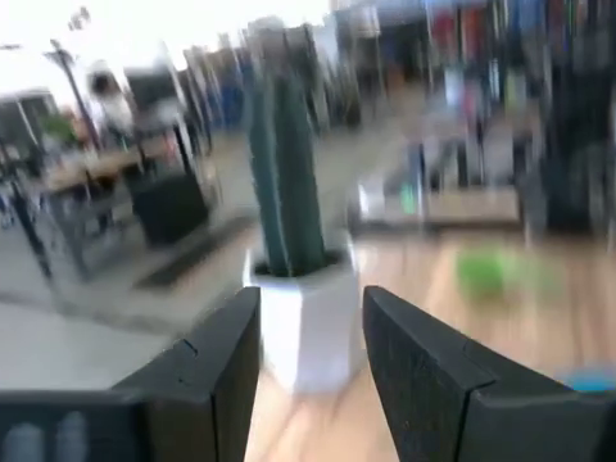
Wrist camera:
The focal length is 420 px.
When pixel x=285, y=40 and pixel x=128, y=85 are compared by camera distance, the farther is pixel x=285, y=40.
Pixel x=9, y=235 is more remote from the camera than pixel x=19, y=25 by 3.9ft.
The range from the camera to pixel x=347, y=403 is 1.5ft.
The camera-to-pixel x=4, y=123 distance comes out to 12.0ft.
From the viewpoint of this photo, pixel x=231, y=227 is 13.0ft away.
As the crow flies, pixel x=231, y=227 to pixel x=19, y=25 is 8.8ft.
